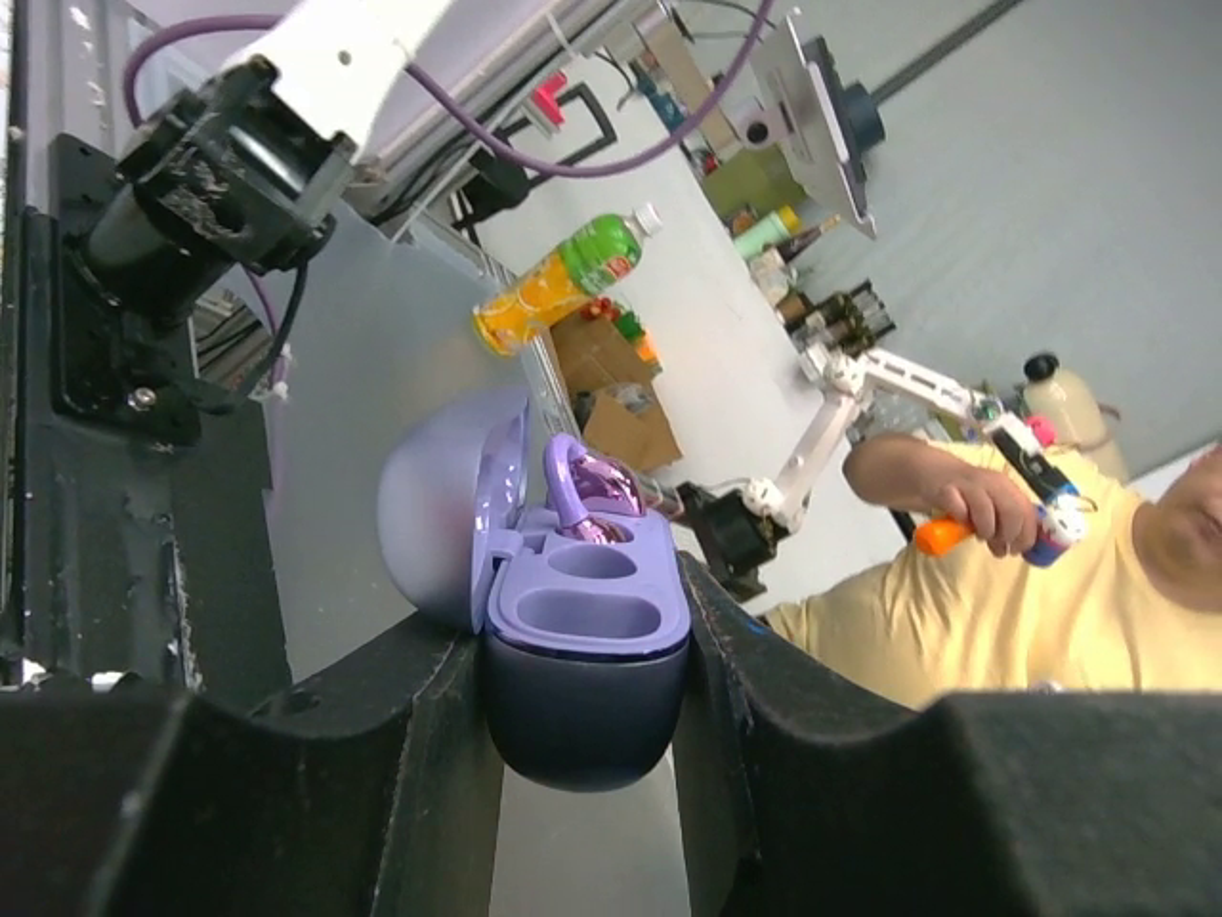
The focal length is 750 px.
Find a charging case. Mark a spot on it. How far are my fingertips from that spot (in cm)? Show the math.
Where the fingertips would meet: pixel (589, 556), depth ≈ 14.9 cm
Charging case: pixel (583, 625), depth ≈ 9.9 cm
Ahead = object depth - fingertip depth = 9.9 - 14.9 = -5.0 cm
Right of the fingertips ≈ 0.0 cm
Down from the fingertips ≈ 0.3 cm
Distance = sqrt(ahead^2 + right^2 + down^2) = sqrt((-5.0)^2 + 0.0^2 + 0.3^2) = 5.0 cm
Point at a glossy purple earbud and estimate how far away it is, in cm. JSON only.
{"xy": [562, 457], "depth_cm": 12.8}
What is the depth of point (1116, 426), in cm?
205.8
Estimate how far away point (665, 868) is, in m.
0.57
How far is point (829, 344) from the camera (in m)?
2.38
